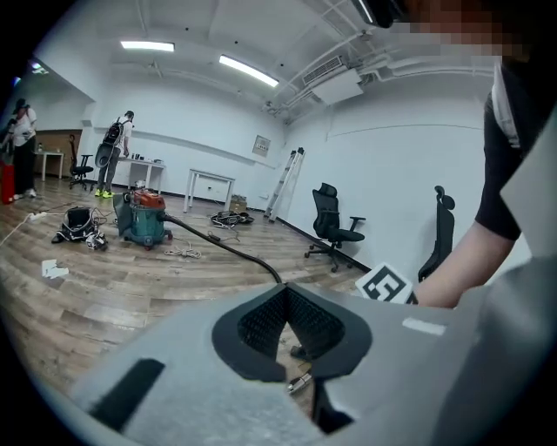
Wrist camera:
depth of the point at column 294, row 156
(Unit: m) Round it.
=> 3.0
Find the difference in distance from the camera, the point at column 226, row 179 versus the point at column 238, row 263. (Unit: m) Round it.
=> 1.0
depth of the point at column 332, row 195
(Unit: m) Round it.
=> 2.0
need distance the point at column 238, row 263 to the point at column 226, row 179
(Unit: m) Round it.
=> 1.6
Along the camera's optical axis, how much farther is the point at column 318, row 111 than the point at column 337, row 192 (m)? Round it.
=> 0.6
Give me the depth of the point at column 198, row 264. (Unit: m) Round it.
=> 0.9
